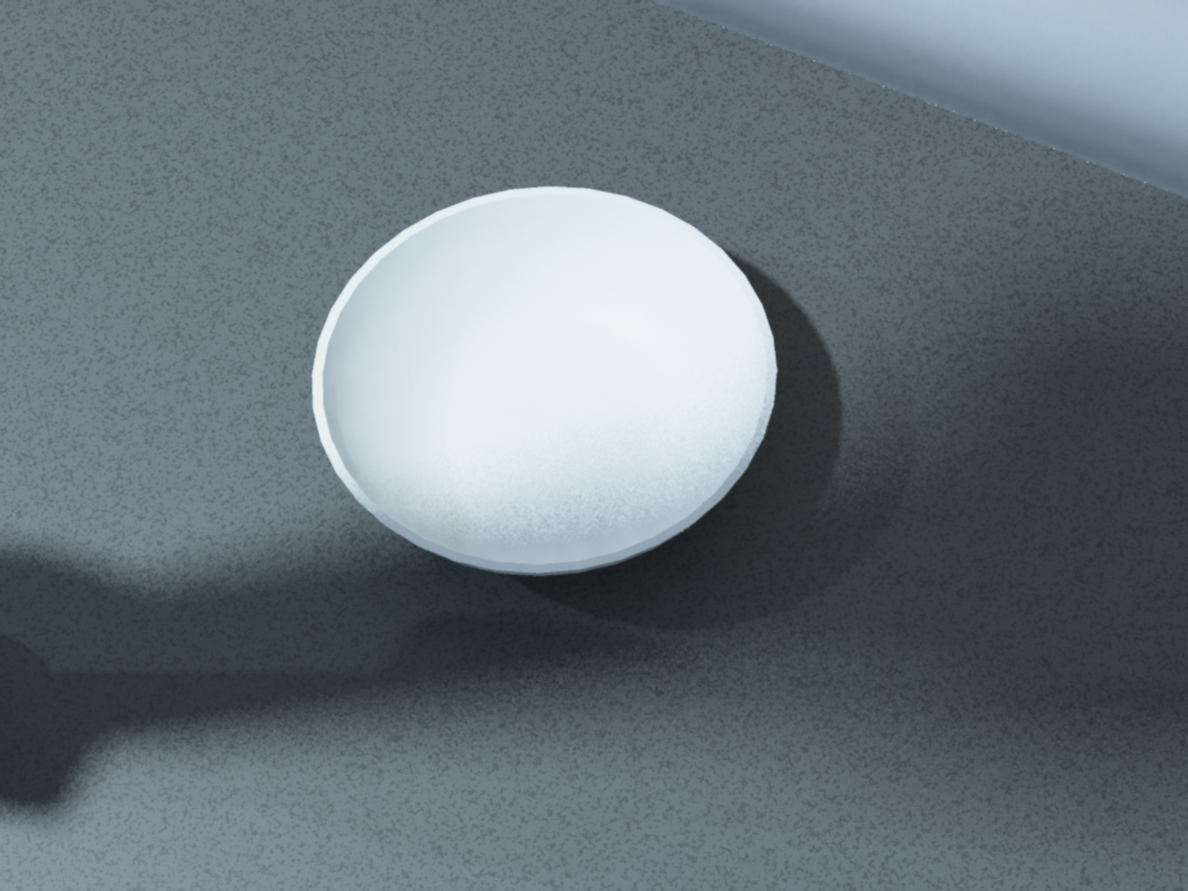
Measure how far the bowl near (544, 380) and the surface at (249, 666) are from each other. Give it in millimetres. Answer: 136
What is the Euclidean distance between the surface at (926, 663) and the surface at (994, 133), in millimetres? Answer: 207
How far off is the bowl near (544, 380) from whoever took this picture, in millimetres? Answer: 1054
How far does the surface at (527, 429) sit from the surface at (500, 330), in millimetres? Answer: 39
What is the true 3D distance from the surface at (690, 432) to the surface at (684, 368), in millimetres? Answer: 24
